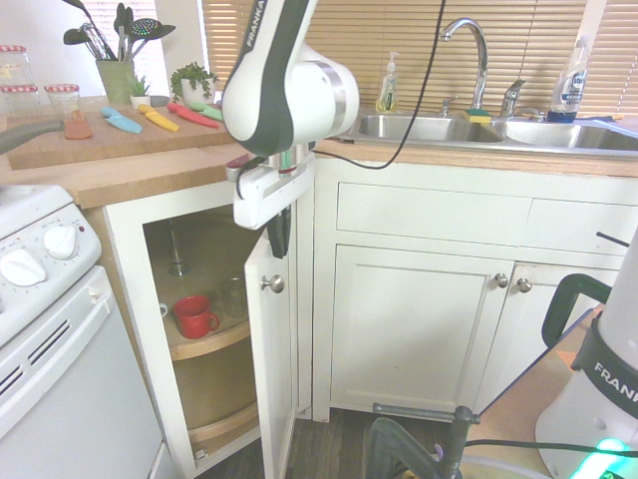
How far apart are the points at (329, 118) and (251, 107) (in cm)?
10.1
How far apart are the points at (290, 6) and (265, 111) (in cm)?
9.7
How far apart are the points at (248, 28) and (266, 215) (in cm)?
25.9
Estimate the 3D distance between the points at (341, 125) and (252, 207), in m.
0.164
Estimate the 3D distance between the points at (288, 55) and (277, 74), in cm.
2.0
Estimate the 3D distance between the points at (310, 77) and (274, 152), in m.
0.094
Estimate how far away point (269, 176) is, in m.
0.562
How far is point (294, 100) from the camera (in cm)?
41.0
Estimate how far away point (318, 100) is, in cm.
43.8
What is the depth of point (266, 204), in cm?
57.1
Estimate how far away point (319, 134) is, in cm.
47.0
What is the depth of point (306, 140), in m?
0.461
